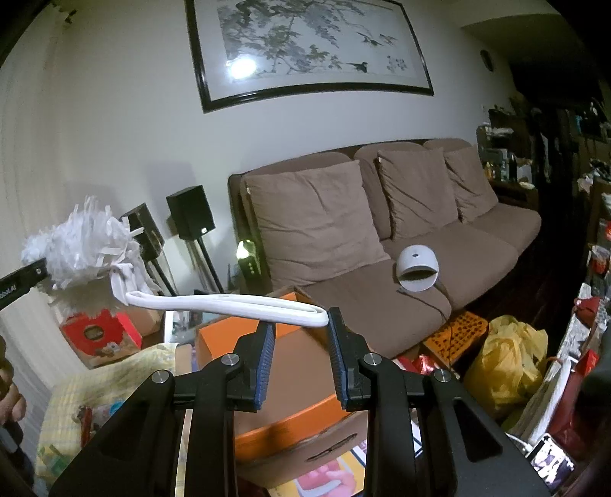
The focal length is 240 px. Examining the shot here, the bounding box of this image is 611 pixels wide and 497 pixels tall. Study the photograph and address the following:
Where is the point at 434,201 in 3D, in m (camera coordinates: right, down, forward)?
(0.754, -0.289, 1.135)

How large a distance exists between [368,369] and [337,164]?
1139 mm

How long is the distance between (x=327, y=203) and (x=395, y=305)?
52.0 cm

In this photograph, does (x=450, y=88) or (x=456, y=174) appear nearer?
(x=456, y=174)

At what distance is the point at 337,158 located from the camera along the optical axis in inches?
43.92

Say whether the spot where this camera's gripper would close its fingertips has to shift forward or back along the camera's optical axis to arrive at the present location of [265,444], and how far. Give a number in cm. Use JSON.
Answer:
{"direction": "forward", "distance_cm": 7.6}

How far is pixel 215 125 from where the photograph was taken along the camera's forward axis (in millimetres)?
1025

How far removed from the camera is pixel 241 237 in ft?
3.952

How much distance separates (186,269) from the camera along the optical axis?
3.958 feet

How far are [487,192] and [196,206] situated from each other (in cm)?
180.0

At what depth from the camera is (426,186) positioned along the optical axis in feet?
3.691

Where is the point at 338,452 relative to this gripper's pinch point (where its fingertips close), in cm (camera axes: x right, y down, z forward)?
(5.7, 26.3, 12.6)

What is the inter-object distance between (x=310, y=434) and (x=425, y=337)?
24.63 inches

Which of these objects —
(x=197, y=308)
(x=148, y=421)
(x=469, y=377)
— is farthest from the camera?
(x=469, y=377)

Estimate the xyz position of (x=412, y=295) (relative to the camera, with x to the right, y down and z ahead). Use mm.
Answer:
(395, 148, 749)

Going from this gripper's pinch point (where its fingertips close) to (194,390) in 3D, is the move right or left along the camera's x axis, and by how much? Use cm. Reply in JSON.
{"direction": "left", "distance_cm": 3.8}

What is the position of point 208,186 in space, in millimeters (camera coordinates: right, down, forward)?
(-471, -344, 1119)

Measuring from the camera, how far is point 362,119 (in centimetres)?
124.6

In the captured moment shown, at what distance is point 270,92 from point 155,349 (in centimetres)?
126.2

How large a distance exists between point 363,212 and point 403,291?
16.85 inches

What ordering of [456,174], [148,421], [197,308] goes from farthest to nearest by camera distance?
[456,174]
[197,308]
[148,421]

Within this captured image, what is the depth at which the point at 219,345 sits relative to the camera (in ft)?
1.514

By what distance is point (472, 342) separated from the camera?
740mm

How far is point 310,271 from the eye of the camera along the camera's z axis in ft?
3.093

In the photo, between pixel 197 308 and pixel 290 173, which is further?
pixel 290 173

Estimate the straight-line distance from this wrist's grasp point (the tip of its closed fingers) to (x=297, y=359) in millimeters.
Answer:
357

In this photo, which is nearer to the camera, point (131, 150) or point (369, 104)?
point (131, 150)
